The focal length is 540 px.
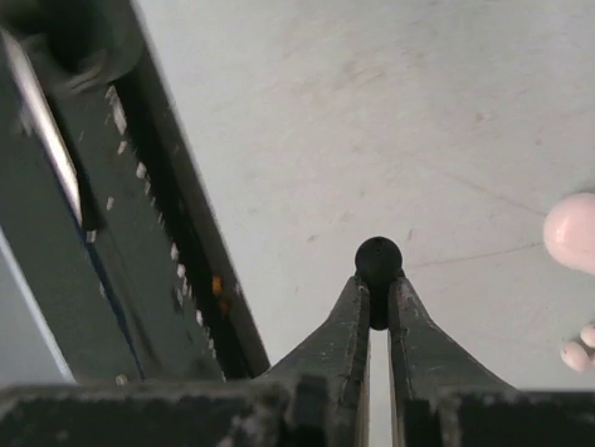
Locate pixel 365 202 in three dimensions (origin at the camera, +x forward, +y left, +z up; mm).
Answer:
(306, -39, 12)

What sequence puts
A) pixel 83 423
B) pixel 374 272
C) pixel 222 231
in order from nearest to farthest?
pixel 83 423 < pixel 374 272 < pixel 222 231

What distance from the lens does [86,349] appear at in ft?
1.323

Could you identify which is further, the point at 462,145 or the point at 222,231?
the point at 222,231

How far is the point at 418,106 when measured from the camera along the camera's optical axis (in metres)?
0.280

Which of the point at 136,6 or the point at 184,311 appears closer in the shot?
the point at 136,6

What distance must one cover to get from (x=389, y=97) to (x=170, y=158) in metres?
0.151

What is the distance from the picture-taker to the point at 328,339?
0.321ft

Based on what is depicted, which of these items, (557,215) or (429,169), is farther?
(429,169)

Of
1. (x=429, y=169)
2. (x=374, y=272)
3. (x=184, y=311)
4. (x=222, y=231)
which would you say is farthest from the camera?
(x=184, y=311)

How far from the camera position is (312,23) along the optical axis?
0.286m

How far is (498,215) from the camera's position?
28.2 cm

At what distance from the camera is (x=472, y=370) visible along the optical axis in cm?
8.0

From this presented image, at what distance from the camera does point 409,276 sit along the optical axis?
31.1 centimetres

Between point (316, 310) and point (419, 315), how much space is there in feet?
0.765

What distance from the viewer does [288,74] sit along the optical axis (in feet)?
0.983

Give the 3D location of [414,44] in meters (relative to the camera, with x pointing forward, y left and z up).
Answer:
(0.271, -0.060, 0.092)

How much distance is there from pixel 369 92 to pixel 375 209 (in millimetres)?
65

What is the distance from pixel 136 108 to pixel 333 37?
0.132 meters

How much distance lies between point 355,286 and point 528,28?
189 mm

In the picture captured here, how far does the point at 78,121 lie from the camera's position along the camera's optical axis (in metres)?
0.352

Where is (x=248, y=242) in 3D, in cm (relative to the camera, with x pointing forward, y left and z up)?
(34.1, 2.8, -1.1)

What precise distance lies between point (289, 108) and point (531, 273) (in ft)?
0.534
